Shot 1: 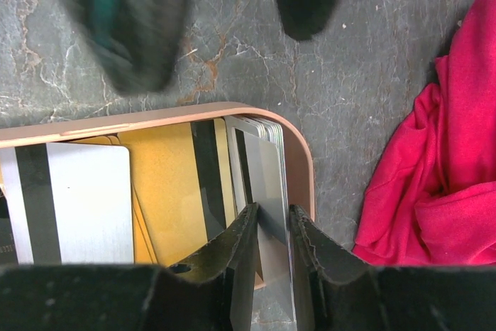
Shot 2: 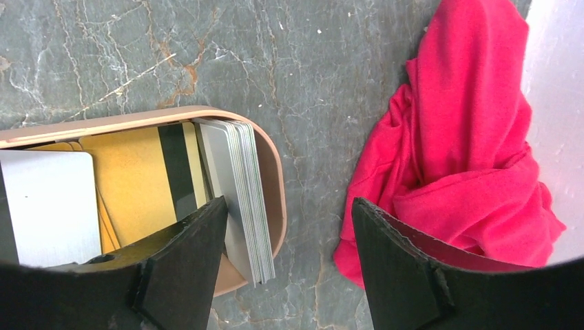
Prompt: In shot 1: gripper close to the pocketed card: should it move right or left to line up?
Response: Left

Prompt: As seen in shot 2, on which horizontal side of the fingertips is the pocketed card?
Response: Left

